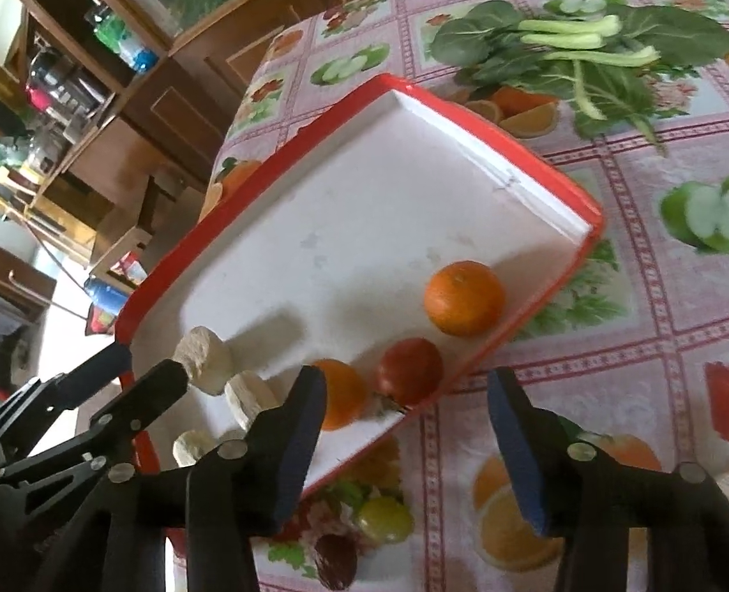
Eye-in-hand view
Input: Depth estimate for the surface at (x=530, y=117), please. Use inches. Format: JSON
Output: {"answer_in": 8.7}
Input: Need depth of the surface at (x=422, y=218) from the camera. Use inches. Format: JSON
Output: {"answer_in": 8.8}
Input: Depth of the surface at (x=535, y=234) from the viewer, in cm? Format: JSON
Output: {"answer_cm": 19.0}
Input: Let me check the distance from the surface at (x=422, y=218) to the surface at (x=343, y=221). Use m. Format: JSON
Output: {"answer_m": 0.054}
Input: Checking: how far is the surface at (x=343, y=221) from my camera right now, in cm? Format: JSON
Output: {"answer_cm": 24.8}
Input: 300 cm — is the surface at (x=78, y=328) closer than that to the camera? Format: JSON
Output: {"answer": true}
